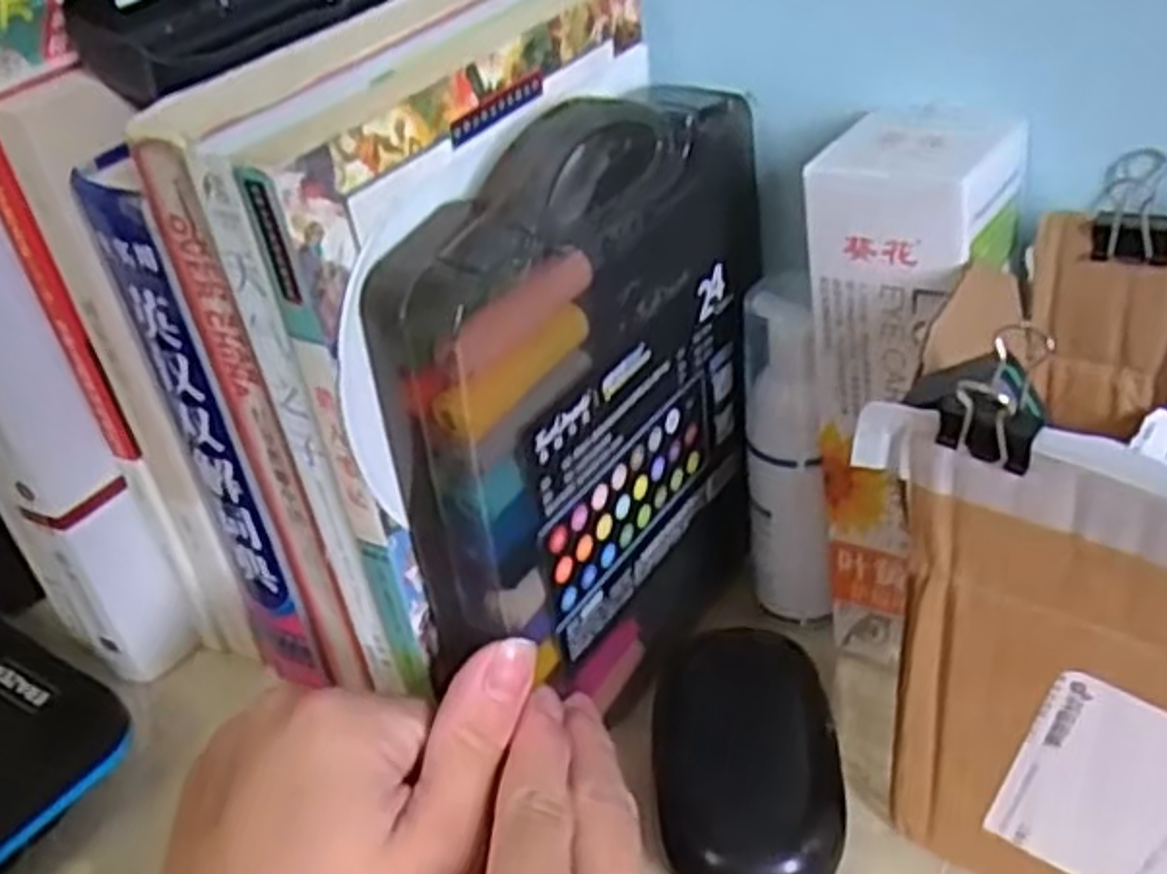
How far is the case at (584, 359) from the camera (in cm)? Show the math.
Edge pixels: (640, 87), (604, 709)
Real size ~ 18.8 cm
Size in the image = sqrt((640 - 604)**2 + (709 - 87)**2) = 623 px
Focal length ~ 1110 px
Distance = focal length * real size / size in the image = 1110 * 18.8 / 623 = 33.5 cm
